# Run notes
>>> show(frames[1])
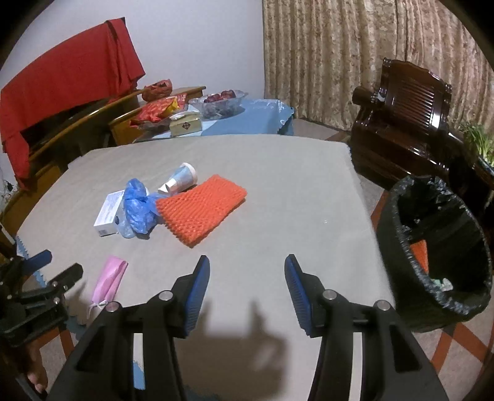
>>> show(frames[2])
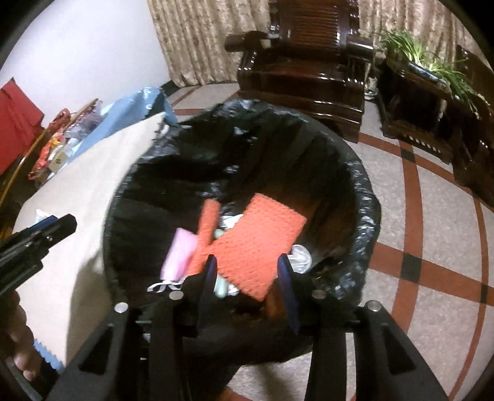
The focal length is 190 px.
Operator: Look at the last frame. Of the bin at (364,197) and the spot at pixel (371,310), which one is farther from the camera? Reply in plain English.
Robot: Of the spot at pixel (371,310) and the bin at (364,197), the camera is farther from the bin at (364,197).
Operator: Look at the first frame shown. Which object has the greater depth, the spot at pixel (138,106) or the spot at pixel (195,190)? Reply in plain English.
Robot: Seen from the camera, of the spot at pixel (138,106) and the spot at pixel (195,190) the further one is the spot at pixel (138,106).
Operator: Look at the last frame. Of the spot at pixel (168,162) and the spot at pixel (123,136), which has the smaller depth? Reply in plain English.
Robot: Checking the spot at pixel (168,162) against the spot at pixel (123,136), the one with less depth is the spot at pixel (168,162).
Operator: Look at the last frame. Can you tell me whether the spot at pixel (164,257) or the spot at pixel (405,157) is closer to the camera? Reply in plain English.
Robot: For the spot at pixel (164,257) versus the spot at pixel (405,157), closer to the camera is the spot at pixel (164,257).
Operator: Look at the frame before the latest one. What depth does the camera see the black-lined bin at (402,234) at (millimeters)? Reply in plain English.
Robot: The range from the camera to the black-lined bin at (402,234) is 225 millimetres.
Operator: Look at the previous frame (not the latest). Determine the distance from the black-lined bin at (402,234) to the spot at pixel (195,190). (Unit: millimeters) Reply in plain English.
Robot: As the crow flies, the black-lined bin at (402,234) to the spot at pixel (195,190) is 371 millimetres.
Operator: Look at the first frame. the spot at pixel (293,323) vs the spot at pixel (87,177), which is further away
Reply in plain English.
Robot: Given the spot at pixel (293,323) and the spot at pixel (87,177), the farther one from the lens is the spot at pixel (87,177).
